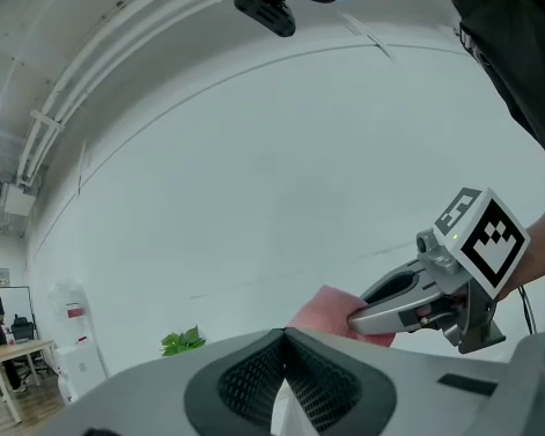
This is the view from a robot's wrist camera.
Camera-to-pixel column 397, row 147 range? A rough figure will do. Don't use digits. Sixty-two centimetres.
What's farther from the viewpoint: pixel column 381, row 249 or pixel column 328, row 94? Pixel column 328, row 94.
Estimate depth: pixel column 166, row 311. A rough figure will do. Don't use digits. Sixty-six centimetres.
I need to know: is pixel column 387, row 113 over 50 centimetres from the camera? Yes.
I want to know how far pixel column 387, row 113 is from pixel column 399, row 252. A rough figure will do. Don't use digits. Sixty-two centimetres.
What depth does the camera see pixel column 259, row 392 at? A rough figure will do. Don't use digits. Six centimetres.
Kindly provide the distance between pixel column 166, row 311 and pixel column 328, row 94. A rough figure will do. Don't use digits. One hundred twenty-seven centimetres.
